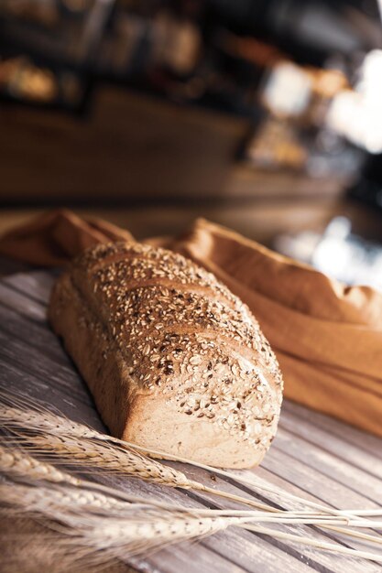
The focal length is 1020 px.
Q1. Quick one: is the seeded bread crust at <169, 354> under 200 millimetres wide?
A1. yes

